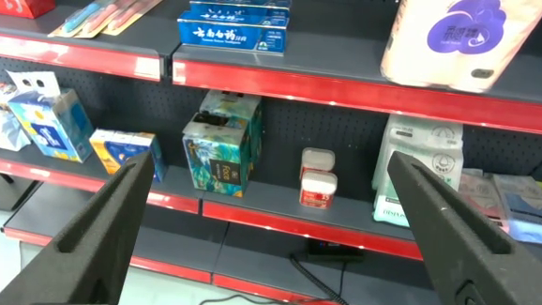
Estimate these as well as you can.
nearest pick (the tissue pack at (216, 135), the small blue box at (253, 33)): small blue box
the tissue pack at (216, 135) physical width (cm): 14.9
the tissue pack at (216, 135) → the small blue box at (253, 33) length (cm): 23.6
